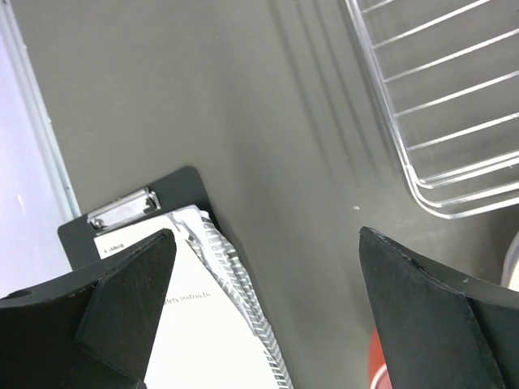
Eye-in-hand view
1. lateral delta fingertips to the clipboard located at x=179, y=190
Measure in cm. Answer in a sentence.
For the fingers to line up with the clipboard located at x=179, y=190, the hand should shift 9.5cm left.
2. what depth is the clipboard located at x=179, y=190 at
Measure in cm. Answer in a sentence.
As far as I can tell, the clipboard located at x=179, y=190 is 34.9cm from the camera.
